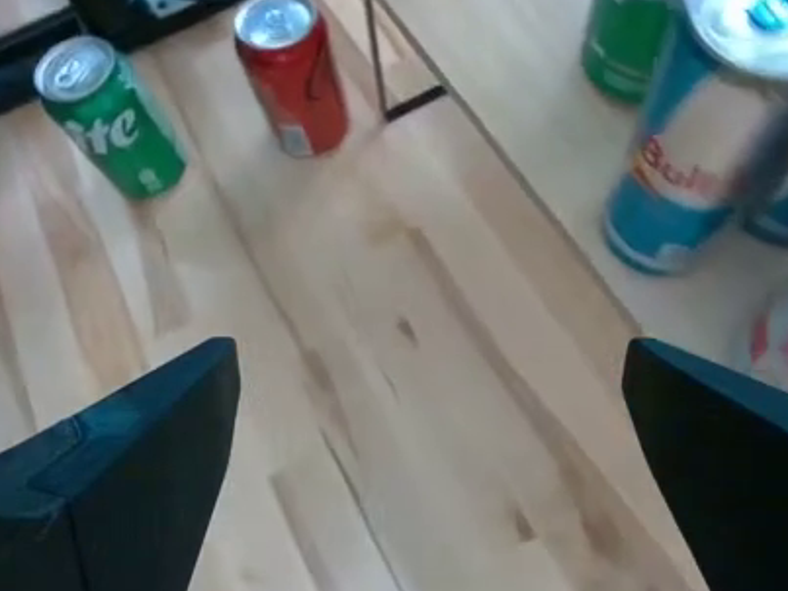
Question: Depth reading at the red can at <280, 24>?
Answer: Around 41.7 centimeters.

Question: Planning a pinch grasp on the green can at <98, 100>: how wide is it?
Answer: Around 6.1 centimeters.

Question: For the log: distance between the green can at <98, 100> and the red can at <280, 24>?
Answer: Around 12.9 centimeters.

